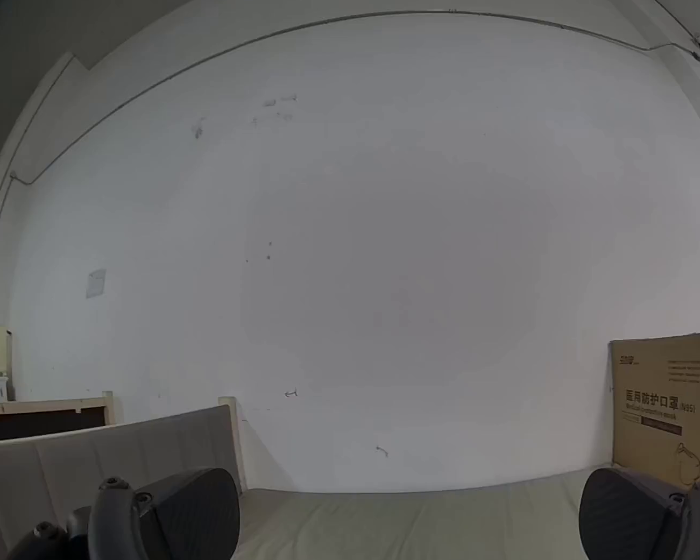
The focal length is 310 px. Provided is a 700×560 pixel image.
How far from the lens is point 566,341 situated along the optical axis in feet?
3.045

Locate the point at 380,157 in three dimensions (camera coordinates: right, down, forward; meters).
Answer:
(0.113, -0.536, 1.273)

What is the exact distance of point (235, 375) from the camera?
3.896 ft

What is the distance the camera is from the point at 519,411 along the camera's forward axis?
90.7cm

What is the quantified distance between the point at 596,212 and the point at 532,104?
2.094 ft

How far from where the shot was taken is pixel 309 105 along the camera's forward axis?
145.1cm

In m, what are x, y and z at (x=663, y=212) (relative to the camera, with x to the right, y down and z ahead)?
(1.451, -0.412, 0.912)

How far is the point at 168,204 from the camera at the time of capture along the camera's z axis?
1520 mm

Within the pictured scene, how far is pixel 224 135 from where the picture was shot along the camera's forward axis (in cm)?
154.2

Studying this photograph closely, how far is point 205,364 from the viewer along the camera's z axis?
1234 millimetres

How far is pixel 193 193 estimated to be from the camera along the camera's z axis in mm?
1484

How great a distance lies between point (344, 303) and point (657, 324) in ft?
4.411

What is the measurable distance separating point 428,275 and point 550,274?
1.591ft

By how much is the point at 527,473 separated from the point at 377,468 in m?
0.572

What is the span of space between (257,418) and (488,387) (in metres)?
0.907

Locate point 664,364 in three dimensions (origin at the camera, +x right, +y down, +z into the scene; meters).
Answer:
(0.937, 0.220, 0.553)

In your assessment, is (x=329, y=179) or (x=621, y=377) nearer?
(x=621, y=377)

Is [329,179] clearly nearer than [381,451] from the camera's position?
No

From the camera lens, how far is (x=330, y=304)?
1163 millimetres

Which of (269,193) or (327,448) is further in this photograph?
(269,193)

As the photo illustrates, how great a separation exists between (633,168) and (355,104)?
4.601 feet
